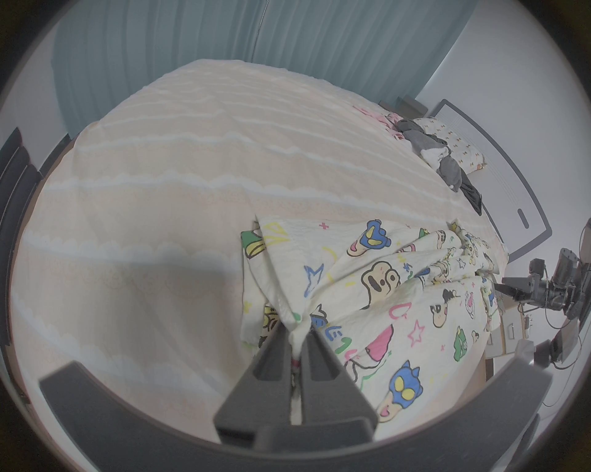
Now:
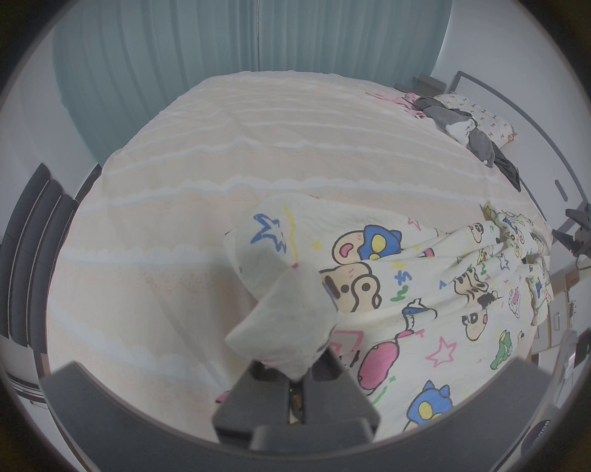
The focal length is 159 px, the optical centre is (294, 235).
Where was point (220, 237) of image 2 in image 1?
[210, 239]
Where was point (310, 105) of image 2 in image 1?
[301, 110]
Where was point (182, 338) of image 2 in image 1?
[171, 347]
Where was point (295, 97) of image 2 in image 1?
[287, 99]
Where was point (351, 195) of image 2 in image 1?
[336, 209]
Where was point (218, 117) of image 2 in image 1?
[208, 105]
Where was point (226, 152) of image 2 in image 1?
[216, 146]
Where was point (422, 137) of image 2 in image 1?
[399, 159]
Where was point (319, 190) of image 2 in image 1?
[308, 200]
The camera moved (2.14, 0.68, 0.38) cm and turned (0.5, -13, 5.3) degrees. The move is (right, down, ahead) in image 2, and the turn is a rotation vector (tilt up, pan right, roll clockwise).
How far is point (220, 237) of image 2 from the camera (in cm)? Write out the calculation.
In image 1: (210, 239)
Lens distortion: too large to triangulate
Depth by eye ~ 11.4 cm
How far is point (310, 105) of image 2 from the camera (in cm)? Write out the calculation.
In image 1: (301, 110)
Lens distortion: too large to triangulate
Depth by eye ~ 28.2 cm
